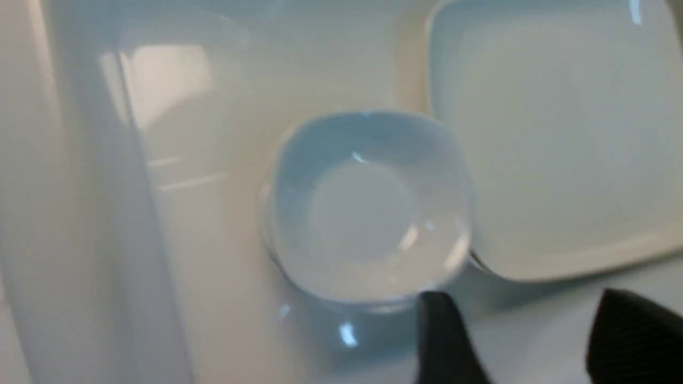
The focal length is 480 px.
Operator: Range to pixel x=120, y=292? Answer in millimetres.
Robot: about 306 millimetres
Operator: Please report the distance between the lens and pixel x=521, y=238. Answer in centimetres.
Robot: about 35.2 centimetres
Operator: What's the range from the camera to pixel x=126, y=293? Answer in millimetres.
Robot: about 307 millimetres
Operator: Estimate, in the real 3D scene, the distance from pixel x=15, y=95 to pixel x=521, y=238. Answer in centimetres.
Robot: about 35.9 centimetres
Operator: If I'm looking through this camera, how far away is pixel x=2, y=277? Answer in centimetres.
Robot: about 29.4 centimetres
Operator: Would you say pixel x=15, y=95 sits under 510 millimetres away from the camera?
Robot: yes
